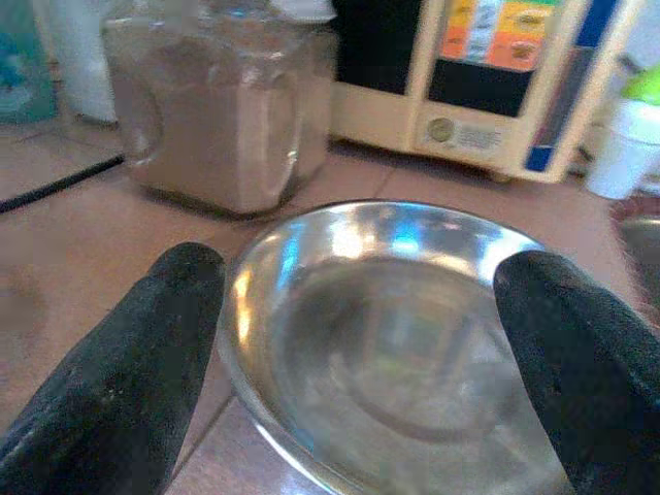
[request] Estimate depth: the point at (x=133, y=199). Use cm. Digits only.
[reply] 28.1
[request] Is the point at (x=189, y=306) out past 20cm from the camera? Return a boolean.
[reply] false
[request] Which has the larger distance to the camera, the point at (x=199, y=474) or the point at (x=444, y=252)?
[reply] point at (x=444, y=252)
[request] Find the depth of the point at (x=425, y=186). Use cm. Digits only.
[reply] 33.8
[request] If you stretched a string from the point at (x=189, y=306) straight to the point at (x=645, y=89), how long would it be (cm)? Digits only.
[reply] 39.2
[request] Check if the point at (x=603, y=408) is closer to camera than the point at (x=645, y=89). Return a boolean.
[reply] true
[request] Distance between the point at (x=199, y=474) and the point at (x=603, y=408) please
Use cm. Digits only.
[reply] 13.0
